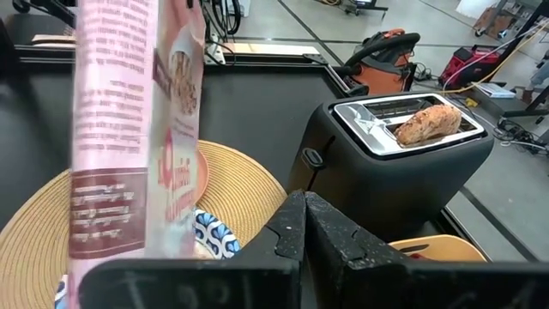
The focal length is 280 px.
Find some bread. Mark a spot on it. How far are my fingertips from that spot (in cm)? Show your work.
Where the fingertips would meet: at (306, 202), depth ≈ 10.9 cm
Bread: at (435, 121), depth ≈ 32.9 cm
Forward = object depth - fingertip depth = 32.9 - 10.9 = 22.0 cm
Right of the fingertips ≈ 17.5 cm
Down from the fingertips ≈ -5.8 cm
Straight-line distance = √(forward² + right² + down²) = √(22.0² + 17.5² + (-5.8)²) = 28.7 cm
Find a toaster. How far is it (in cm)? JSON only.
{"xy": [389, 181], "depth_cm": 30.6}
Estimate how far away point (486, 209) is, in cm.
176.7
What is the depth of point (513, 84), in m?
3.02
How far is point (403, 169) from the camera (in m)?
0.31
